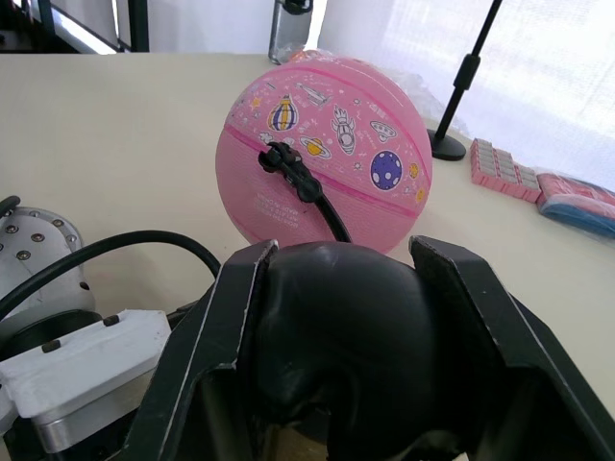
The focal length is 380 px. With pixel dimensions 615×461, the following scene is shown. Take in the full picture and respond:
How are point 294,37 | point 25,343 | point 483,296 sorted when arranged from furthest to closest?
point 294,37, point 25,343, point 483,296

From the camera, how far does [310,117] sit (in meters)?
0.228

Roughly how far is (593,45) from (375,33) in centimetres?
42.6

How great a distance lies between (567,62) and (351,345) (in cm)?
74.2

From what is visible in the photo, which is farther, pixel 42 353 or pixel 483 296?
pixel 42 353

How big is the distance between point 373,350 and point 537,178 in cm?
60.4

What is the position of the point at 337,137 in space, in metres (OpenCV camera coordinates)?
(0.017, -0.054, 0.228)

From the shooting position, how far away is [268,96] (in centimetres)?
23.6

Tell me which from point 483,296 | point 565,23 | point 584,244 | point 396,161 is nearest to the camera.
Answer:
point 483,296

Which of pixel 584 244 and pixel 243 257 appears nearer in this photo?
pixel 243 257

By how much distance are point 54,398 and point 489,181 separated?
549 millimetres

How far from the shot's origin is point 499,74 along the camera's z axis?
0.684m

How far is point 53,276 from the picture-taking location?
149mm

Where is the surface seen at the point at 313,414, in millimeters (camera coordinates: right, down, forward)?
(1, 31, 61)

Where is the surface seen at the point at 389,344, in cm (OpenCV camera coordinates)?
(1.3, 2.0, 6.3)

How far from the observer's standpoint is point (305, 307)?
0.066m

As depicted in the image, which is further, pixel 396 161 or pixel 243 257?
pixel 396 161

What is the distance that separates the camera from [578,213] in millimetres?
479

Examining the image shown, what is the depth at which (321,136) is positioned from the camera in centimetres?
22.6

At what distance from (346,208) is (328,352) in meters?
0.175

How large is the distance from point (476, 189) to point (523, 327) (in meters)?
0.507

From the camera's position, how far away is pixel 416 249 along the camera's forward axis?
0.089 meters

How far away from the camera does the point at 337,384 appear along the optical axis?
0.200 feet
